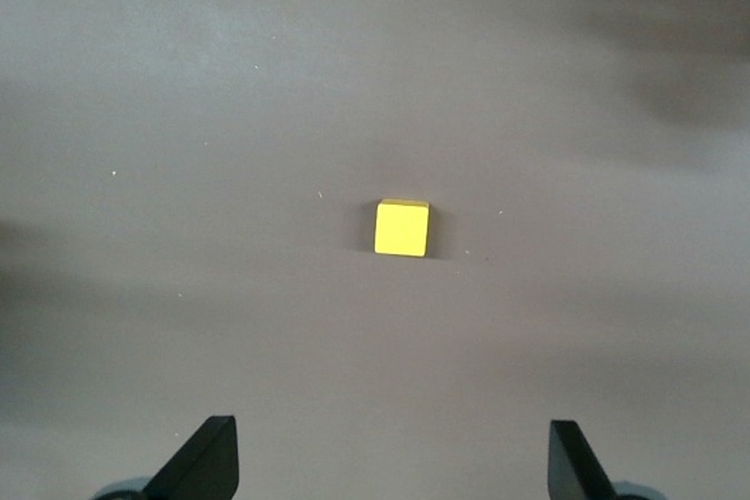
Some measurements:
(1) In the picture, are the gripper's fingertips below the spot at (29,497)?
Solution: No.
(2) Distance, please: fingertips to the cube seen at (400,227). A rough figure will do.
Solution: Estimated at 14 inches.
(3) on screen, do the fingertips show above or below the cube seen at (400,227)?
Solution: In the picture, the fingertips are below the cube seen at (400,227).
